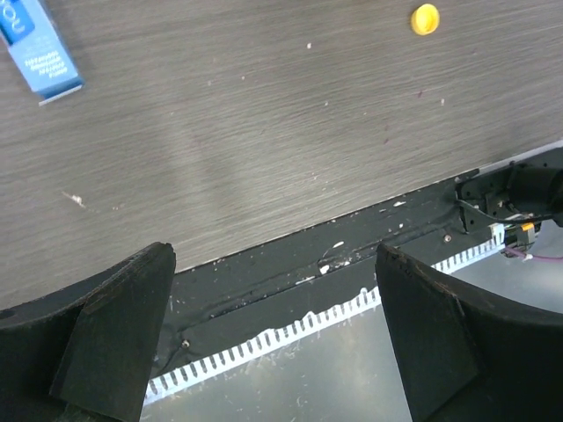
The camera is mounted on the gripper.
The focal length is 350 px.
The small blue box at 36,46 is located 26.8 centimeters from the end effector's fingertips.
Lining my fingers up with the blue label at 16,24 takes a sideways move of 20.2 centimeters left.
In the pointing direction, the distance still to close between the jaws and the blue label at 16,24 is 20.3 centimeters.
